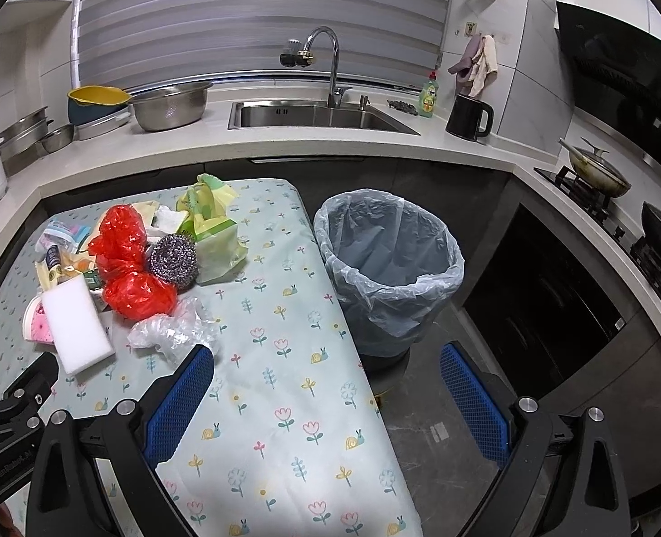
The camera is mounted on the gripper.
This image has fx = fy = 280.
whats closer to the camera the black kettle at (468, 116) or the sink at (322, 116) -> the black kettle
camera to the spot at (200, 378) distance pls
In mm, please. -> 97 millimeters
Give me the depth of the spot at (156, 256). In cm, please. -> 31.3 centimeters
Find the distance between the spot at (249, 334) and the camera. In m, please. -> 0.296 meters
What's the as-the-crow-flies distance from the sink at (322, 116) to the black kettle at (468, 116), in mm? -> 564 millimeters
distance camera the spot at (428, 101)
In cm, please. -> 100.7 centimeters
